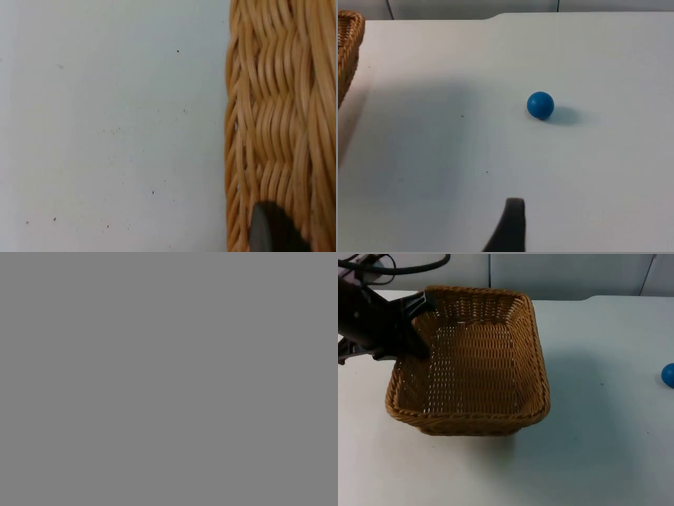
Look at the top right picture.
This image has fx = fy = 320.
Operator: Along the viewing direction, how far away is the ball @ (541, 105), in m? Leave out the unit.
Robot: 0.500
Operator: Along the viewing direction, how far away is the spot at (398, 76), in m? Leave out the unit.
Robot: 0.612
Operator: Along the viewing direction, how far away is the basket @ (348, 52), in m? Leave out the unit.
Robot: 0.441
Operator: Along the viewing direction, how far away is the spot at (665, 141), in m? Leave out the unit.
Robot: 0.490
Operator: Along the viewing direction, how far away is the spot at (411, 198), in m? Leave out the unit.
Robot: 0.440
Operator: Along the viewing direction, how far away is the spot at (362, 138), in m? Leave out the unit.
Robot: 0.514
